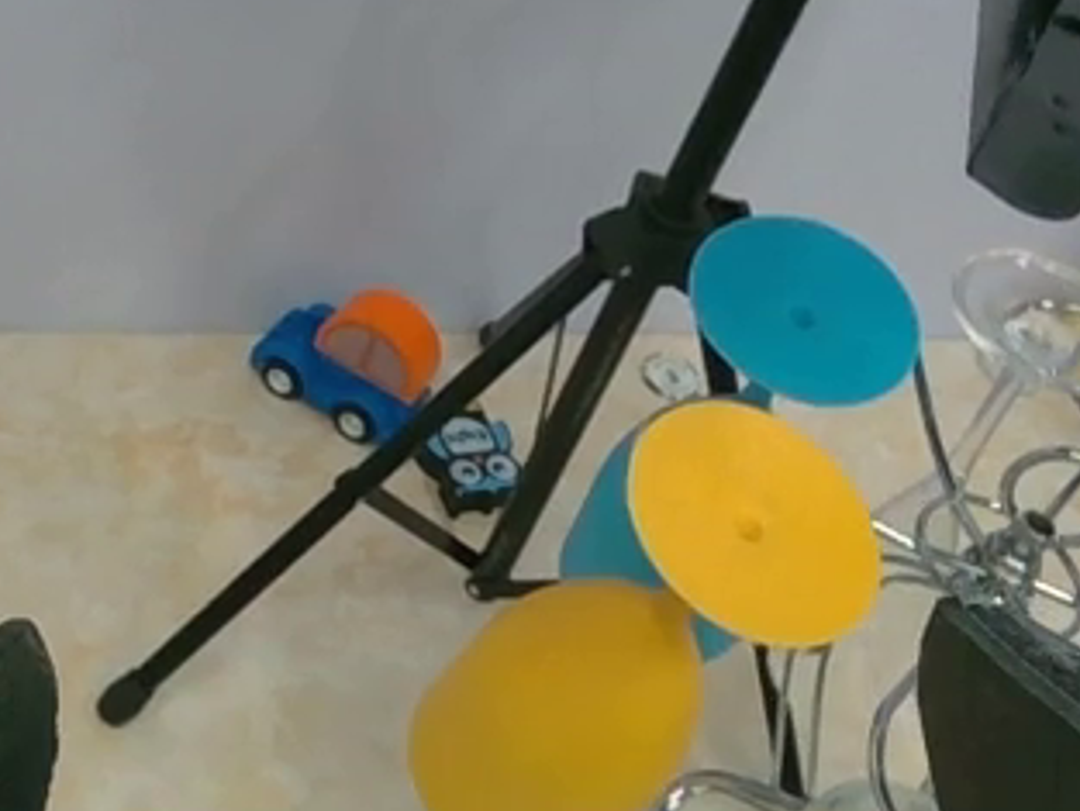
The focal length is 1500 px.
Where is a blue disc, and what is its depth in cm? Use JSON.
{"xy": [791, 291], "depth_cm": 46.7}
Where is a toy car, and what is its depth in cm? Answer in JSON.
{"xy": [346, 360], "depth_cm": 82.1}
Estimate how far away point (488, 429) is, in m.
0.852
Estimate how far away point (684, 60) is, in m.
0.811
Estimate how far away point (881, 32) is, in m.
0.840
